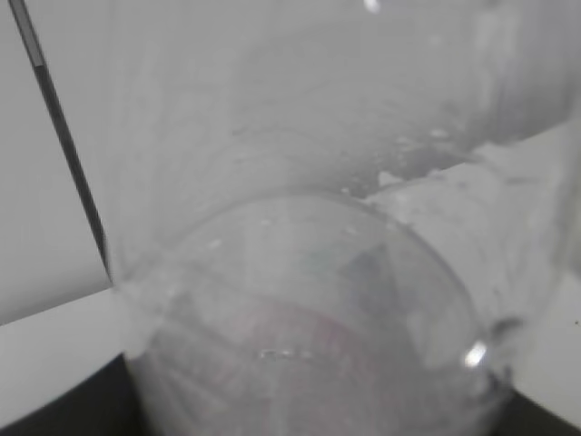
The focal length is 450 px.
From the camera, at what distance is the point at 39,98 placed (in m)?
0.257

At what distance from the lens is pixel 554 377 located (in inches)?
9.31

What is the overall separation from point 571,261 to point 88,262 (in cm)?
33.8

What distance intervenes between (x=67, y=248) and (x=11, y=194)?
0.171 ft

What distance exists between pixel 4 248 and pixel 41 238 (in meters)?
0.022

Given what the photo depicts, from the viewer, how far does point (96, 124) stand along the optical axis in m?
0.281

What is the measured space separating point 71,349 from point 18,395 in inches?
1.40

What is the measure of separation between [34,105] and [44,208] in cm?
6.8

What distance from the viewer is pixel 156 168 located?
29.3 centimetres

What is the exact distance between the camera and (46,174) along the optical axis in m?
0.280

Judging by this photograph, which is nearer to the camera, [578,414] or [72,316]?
[578,414]

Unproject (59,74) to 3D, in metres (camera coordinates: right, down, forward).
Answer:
(-0.132, -0.073, 0.257)

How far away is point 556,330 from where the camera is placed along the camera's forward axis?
262 millimetres

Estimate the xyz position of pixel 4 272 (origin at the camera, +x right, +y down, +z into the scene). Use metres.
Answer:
(-0.188, 0.046, 0.297)

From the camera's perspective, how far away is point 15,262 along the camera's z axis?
0.297 m

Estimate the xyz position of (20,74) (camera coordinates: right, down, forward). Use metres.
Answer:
(-0.148, -0.070, 0.247)

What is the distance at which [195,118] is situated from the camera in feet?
0.963

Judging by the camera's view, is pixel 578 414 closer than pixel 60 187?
Yes

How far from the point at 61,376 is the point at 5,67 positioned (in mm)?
174

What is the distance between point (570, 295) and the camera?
0.930ft
